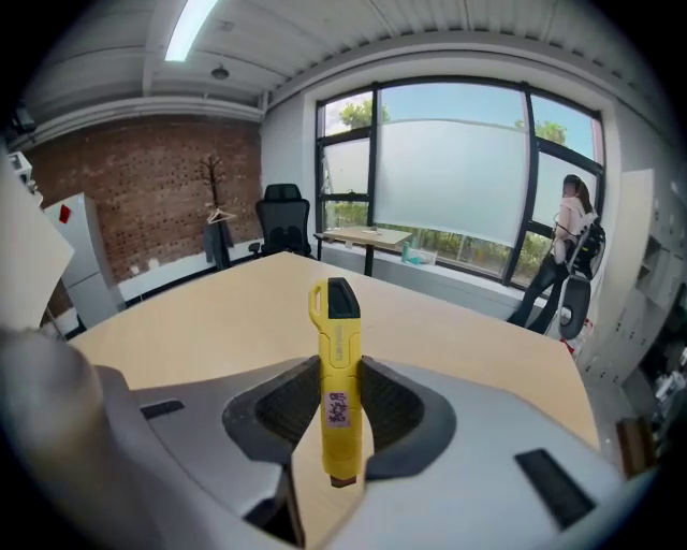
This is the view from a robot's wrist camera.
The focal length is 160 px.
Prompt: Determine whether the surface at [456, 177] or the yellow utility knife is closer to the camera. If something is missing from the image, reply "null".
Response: The yellow utility knife

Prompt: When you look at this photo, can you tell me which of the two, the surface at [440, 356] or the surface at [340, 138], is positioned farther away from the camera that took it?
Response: The surface at [340, 138]

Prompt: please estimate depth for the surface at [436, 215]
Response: 1.63 m

